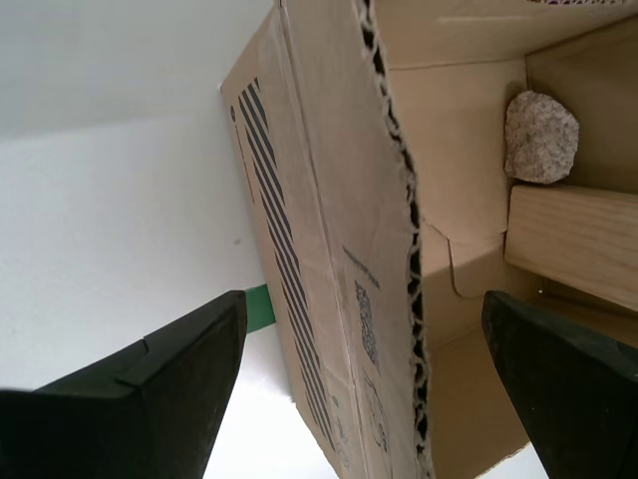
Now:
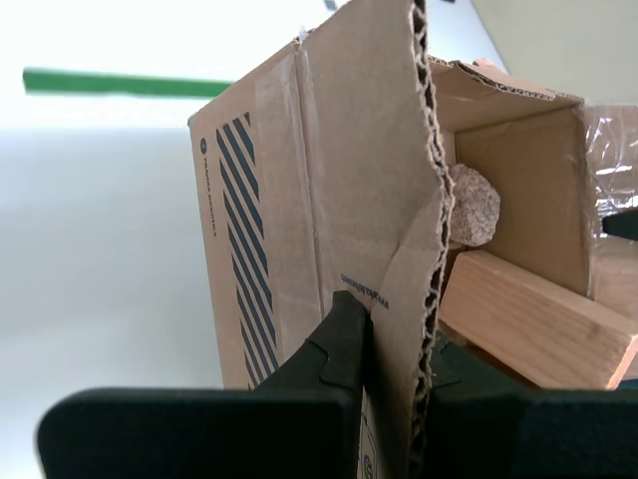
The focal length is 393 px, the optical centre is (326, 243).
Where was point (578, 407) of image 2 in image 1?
on the gripper
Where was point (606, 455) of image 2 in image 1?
on the gripper
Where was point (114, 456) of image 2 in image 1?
on the gripper
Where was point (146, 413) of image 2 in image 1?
on the gripper
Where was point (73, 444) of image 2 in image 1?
on the gripper
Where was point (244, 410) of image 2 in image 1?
on the gripper
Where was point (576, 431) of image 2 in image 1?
on the gripper
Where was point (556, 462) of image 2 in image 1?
on the gripper
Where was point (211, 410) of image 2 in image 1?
on the gripper
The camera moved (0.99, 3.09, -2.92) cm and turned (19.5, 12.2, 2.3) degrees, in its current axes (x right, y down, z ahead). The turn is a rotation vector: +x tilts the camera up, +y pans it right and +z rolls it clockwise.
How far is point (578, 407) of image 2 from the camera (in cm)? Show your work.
Same point in image 1: it moves with the camera, so can't triangulate
Depth by eye ≈ 3.4 cm
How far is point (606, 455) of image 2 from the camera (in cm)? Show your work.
Same point in image 1: it moves with the camera, so can't triangulate
Depth by eye ≈ 3.6 cm
